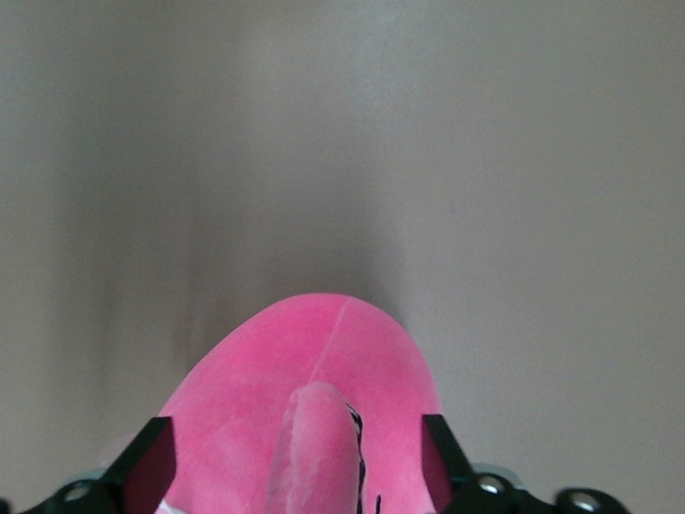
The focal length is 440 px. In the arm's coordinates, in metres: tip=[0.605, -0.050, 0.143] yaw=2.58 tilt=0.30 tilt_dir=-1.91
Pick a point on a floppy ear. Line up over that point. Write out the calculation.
Floppy ear: pixel (316, 455)
Going straight down, the gripper lands at: (305, 414)
Offset right in the image ~ 0.006 m
Offset up in the image ~ -0.015 m
Image right, in the arm's axes = (cos(yaw), sin(yaw)) = (cos(2.58), sin(2.58)) = (-0.846, 0.533)
Image up, in the arm's axes = (-sin(yaw), cos(yaw)) = (-0.533, -0.846)
Move = offset right * image right + offset up * image up = 0.006 * (-0.846, 0.533) + (-0.015) * (-0.533, -0.846) = (0.003, 0.016) m
Goal = tip + move = (0.605, -0.050) + (0.003, 0.016) = (0.608, -0.034) m
Distance to move = sqrt(0.003**2 + 0.016**2) = 0.016 m
Lined up before moving (within 0.02 m)? 0.016 < 0.02, so yes
